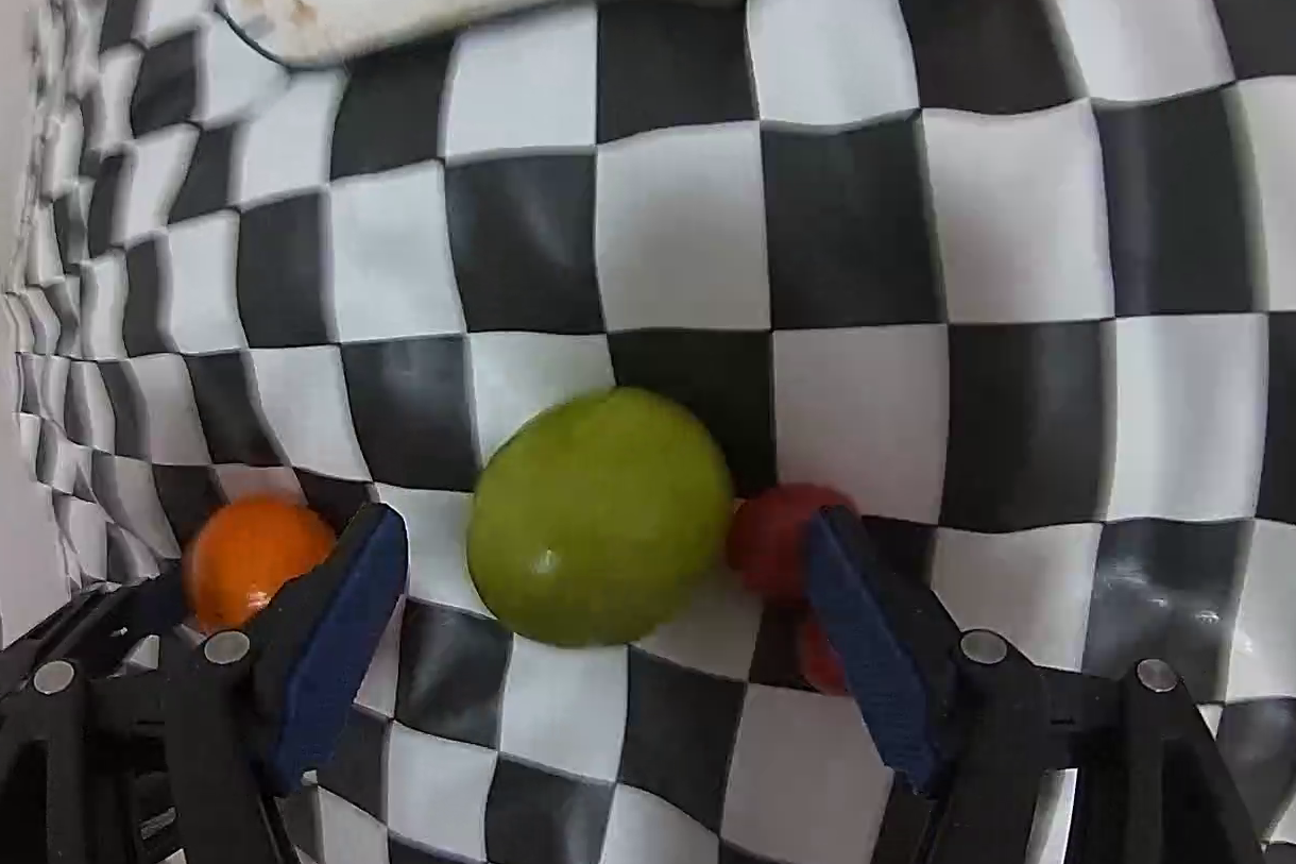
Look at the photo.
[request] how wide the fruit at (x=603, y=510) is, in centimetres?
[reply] 5.7
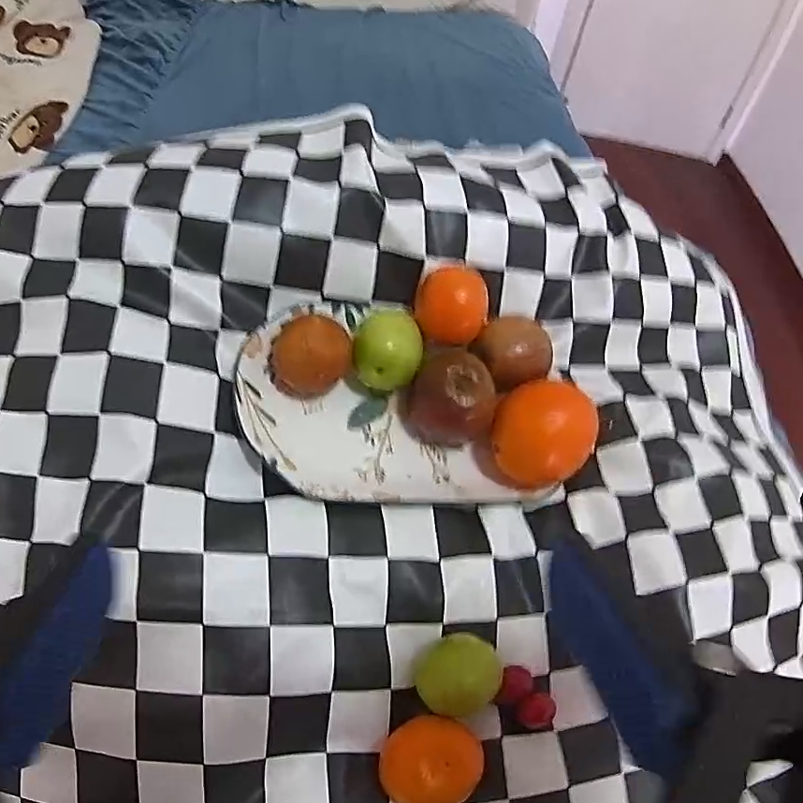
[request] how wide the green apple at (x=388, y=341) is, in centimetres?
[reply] 4.9
